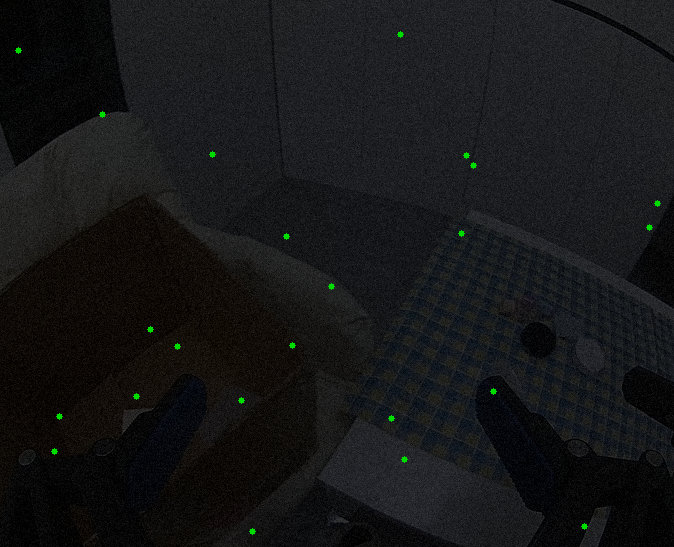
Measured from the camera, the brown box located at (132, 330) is 36.1 cm away.
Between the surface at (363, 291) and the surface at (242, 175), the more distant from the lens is the surface at (242, 175).
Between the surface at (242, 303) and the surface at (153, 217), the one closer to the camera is the surface at (242, 303).
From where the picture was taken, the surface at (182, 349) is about 40.2 cm away.
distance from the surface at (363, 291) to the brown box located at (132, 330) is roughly 78.0 cm
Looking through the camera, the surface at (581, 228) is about 103.5 cm away.
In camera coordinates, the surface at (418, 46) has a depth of 90.2 cm.
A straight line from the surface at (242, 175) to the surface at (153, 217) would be 107.3 cm long.
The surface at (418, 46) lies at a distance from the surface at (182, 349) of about 114.5 cm.
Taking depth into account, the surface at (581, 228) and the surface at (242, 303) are 135.3 cm apart.
